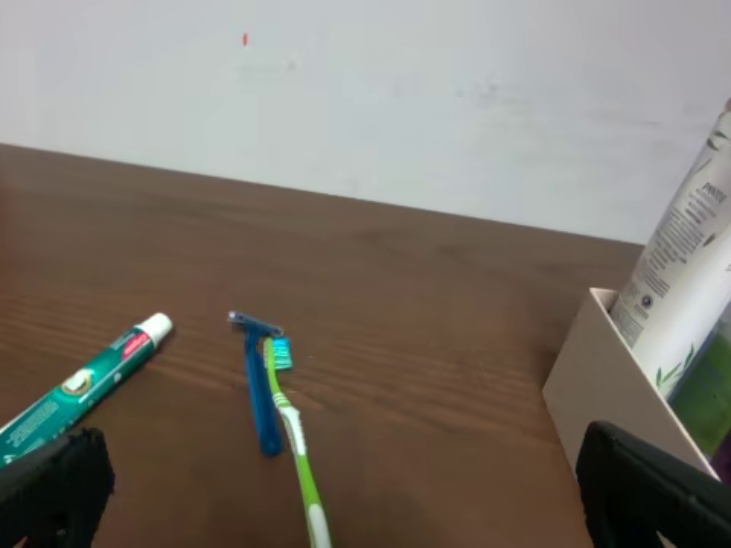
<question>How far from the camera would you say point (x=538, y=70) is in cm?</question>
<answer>~52.5 cm</answer>
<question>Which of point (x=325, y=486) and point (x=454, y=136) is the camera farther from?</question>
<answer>point (x=454, y=136)</answer>
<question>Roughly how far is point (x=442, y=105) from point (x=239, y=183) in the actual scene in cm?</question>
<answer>~26.1 cm</answer>
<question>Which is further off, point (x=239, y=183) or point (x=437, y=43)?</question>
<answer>point (x=239, y=183)</answer>
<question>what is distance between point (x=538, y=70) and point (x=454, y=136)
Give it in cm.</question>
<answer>~10.6 cm</answer>
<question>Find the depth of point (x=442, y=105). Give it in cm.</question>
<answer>~55.2 cm</answer>
